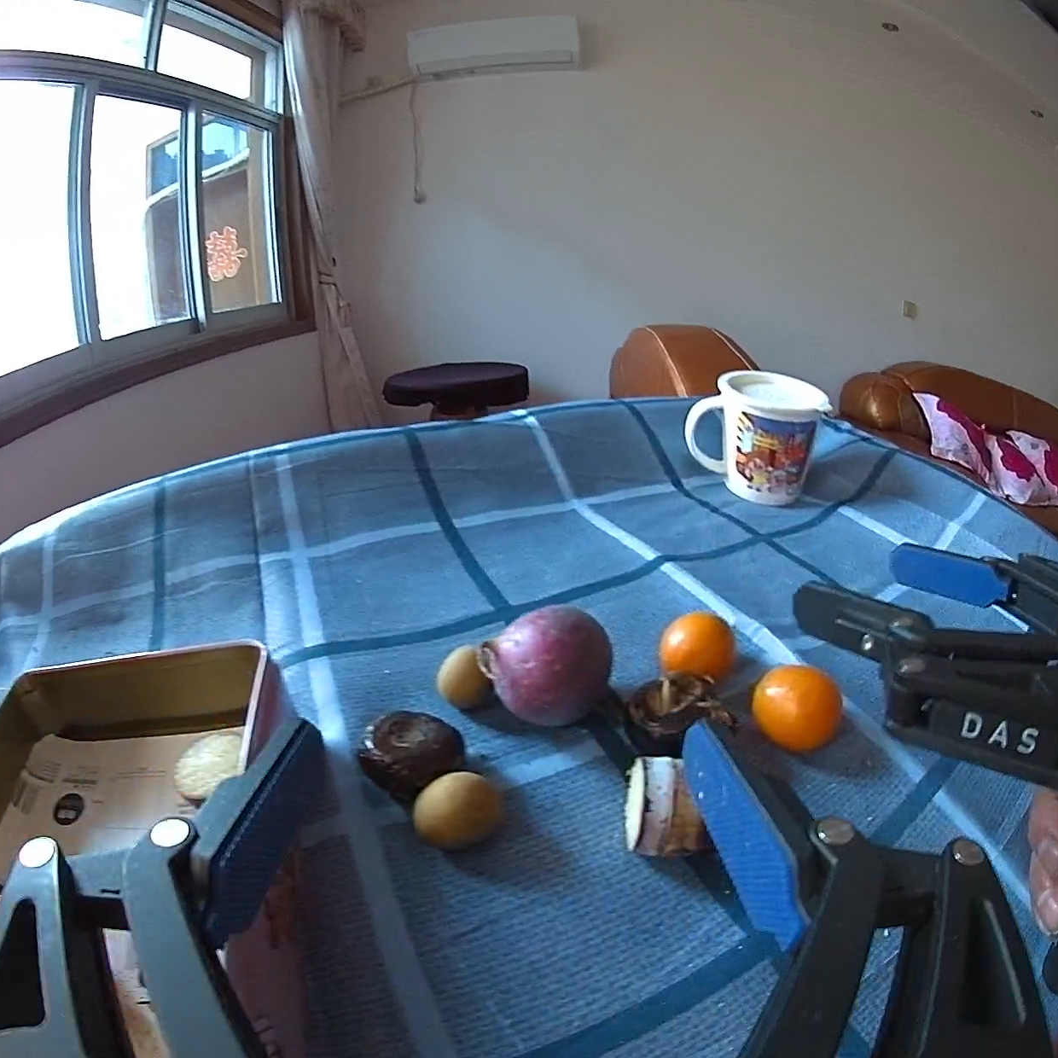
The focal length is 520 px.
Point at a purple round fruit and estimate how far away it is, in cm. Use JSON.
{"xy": [555, 664], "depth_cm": 18.8}
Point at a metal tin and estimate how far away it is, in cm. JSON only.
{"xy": [90, 683], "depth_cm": 18.3}
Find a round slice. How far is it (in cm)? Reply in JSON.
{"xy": [209, 760], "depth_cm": 15.7}
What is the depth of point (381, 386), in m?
2.44
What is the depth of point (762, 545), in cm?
34.0
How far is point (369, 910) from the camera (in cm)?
14.1
